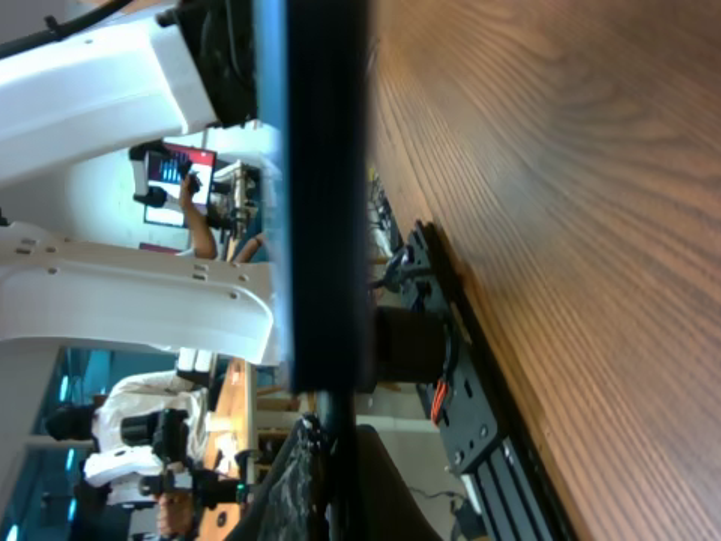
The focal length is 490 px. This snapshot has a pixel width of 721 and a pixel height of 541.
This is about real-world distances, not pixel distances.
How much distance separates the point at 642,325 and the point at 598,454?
0.081 m

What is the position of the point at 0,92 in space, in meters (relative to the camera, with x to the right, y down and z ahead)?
(-0.172, -0.085, 0.226)

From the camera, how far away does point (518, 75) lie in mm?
417

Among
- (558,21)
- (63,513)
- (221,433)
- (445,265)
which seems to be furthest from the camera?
(63,513)

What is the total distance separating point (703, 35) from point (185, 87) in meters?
0.274

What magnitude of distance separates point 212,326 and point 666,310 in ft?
0.888

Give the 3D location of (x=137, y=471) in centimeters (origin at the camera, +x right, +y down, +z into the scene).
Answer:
(-52.8, 47.5, 113.5)

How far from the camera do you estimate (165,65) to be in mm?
230

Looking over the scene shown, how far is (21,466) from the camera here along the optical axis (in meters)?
3.891

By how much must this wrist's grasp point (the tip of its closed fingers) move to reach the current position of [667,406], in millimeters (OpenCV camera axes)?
(161, 36, 159)

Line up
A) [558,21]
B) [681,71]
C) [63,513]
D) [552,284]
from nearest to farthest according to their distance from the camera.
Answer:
[681,71]
[552,284]
[558,21]
[63,513]

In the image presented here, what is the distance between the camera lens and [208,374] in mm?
2101

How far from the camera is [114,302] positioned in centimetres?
30.3

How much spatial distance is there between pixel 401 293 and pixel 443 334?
99 millimetres

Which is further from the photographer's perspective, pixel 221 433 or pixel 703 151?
pixel 221 433

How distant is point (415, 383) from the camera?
16.60 inches

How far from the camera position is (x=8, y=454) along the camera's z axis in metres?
3.885

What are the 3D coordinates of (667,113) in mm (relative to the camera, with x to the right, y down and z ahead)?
(174, -89, 277)

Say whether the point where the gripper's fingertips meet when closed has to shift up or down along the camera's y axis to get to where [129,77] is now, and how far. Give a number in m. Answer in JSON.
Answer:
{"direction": "up", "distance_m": 0.129}

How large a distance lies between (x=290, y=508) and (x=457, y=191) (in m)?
0.451

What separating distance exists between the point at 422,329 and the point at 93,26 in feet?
0.995

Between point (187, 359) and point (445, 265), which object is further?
point (187, 359)

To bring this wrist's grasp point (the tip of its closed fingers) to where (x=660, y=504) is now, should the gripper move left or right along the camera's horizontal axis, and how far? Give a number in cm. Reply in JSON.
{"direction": "right", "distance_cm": 15.5}

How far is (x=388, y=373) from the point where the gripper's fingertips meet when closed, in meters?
0.296

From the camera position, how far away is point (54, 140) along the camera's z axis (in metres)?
0.244

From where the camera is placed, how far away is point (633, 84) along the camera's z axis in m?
0.302

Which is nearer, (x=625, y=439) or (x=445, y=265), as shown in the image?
(x=625, y=439)
